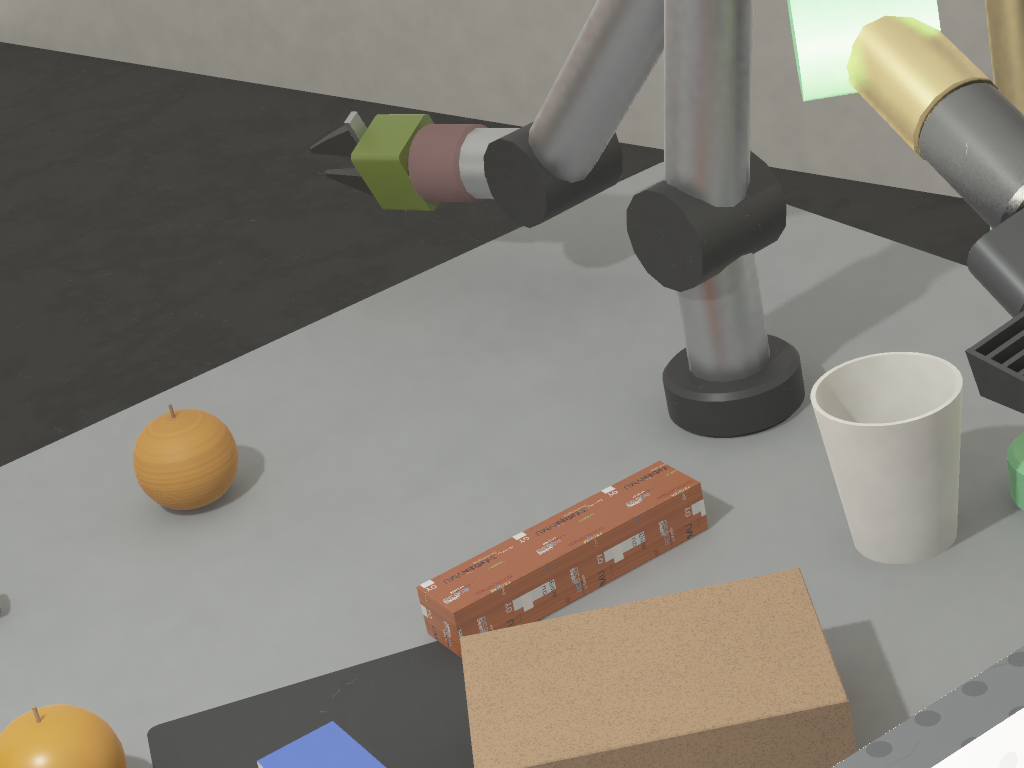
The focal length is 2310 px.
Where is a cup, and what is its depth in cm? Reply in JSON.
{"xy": [898, 458], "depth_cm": 135.3}
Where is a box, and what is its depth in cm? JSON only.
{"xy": [565, 556], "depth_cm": 141.5}
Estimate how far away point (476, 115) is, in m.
4.530
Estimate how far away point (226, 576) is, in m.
1.538
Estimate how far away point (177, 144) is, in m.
4.731
